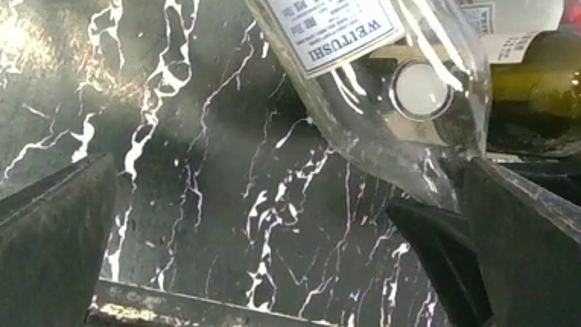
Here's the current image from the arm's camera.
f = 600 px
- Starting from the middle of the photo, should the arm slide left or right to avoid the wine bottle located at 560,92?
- Left.
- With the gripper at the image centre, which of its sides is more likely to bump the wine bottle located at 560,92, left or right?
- Right.
